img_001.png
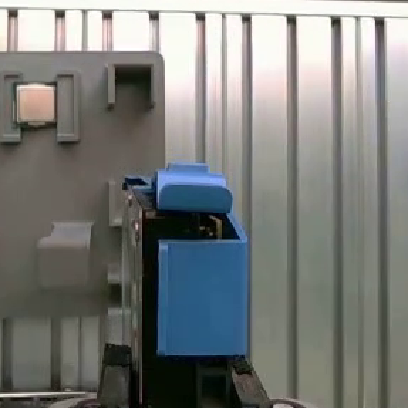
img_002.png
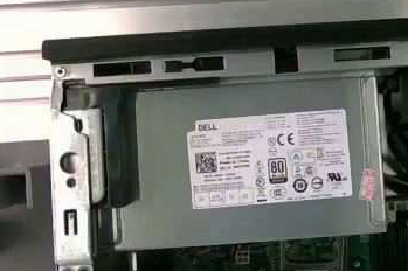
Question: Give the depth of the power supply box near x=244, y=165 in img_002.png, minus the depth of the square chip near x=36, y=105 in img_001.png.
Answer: -22.9cm.

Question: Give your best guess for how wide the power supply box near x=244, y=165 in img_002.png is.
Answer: 7.7cm.

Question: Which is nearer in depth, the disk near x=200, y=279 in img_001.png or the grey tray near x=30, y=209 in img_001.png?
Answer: The disk.

